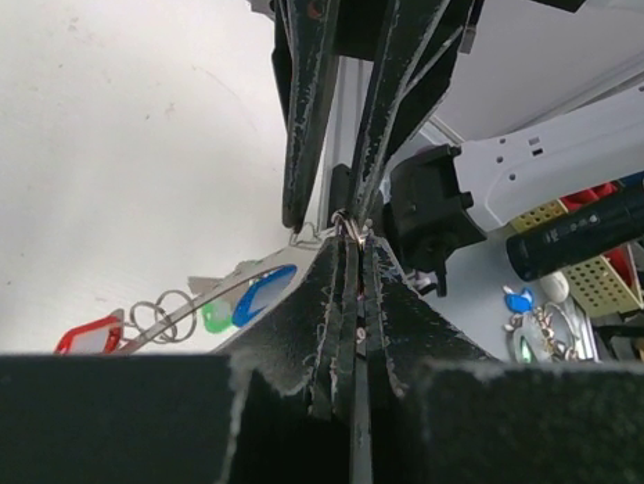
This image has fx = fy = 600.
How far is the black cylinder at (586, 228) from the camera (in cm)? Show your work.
Actual size: about 6.5 cm
Edges: (578, 208), (597, 254)
Size in the image = sqrt((597 - 578)^2 + (254 - 208)^2) = 50 px
Depth = focal length * actual size / size in the image = 600 * 6.5 / 50 = 78.0 cm
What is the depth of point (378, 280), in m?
0.109
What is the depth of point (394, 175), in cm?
53.8
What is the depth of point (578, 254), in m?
0.791
